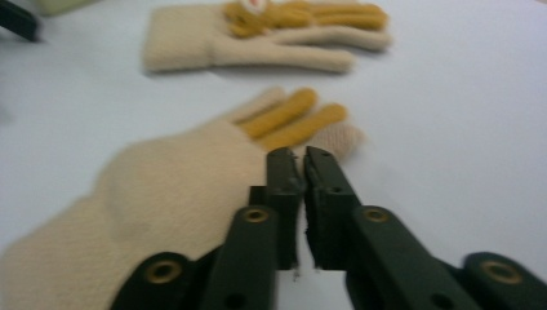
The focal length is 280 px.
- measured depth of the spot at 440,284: 0.049 metres.
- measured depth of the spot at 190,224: 0.114 metres.
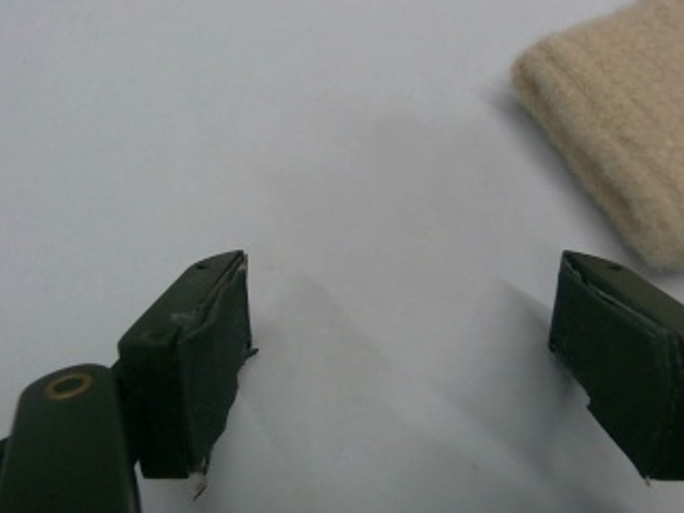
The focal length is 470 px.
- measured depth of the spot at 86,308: 0.116 metres.
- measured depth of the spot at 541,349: 0.107 metres.
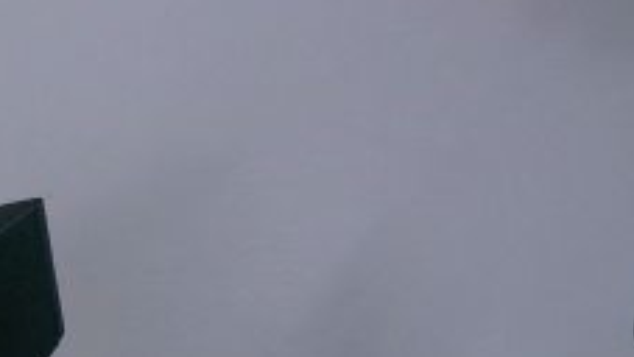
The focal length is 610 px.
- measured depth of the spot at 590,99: 0.262 metres.
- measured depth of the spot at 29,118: 0.244 metres.
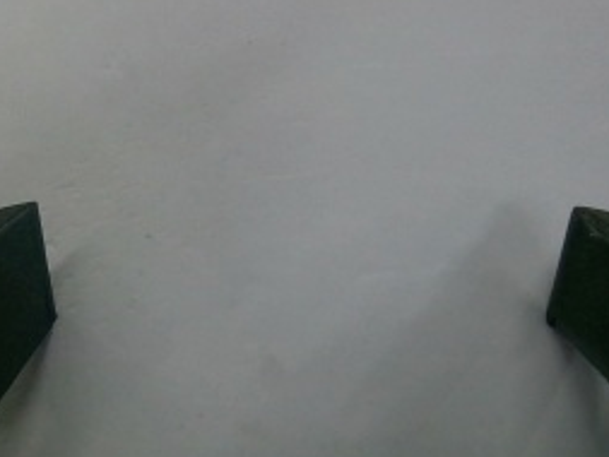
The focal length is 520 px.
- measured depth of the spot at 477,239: 0.108 metres.
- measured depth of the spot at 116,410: 0.087 metres.
